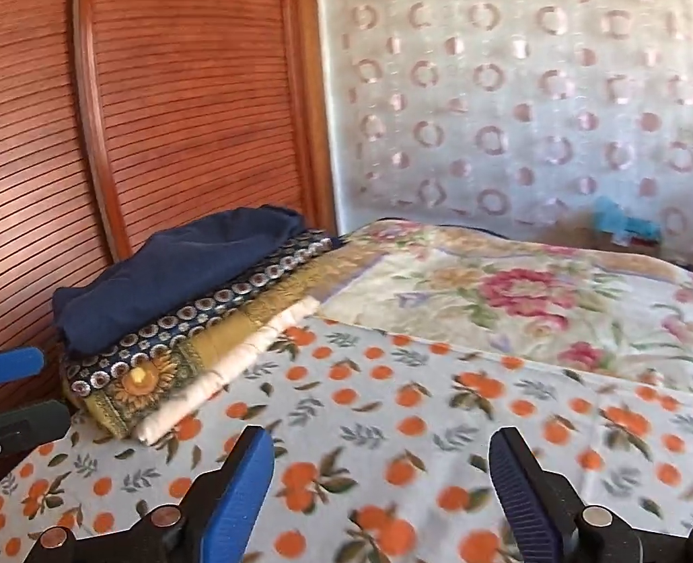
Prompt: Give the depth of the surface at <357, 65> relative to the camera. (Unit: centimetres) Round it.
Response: From the viewpoint of this photo, the surface at <357, 65> is 202 centimetres away.

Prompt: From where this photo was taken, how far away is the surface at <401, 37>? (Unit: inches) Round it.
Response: From the lens, the surface at <401, 37> is about 72 inches away.

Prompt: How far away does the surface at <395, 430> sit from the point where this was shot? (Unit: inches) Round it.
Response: The surface at <395, 430> appears at a camera distance of 10 inches.

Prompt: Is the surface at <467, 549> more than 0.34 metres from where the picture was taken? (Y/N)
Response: N

